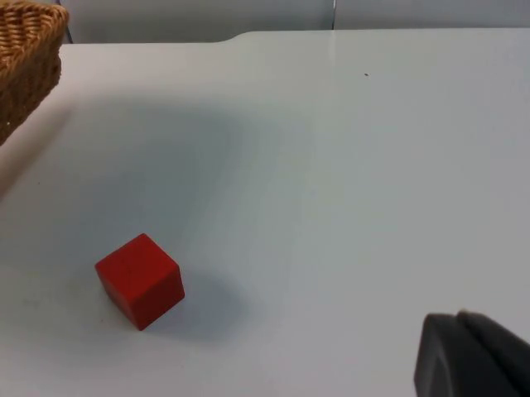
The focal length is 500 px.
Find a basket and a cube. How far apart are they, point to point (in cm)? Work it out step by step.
Basket: at (25, 57), depth ≈ 47.1 cm
Cube: at (140, 280), depth ≈ 41.3 cm
Difference across the image ≈ 23.3 cm
Depth difference = 47.1 - 41.3 = 5.8 cm
Distance = √(difference across the image² + depth difference²) = √(23.3² + 5.8²) = 24.0 cm
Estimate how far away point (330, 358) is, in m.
0.424
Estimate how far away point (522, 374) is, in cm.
9.3
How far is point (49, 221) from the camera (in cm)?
52.2
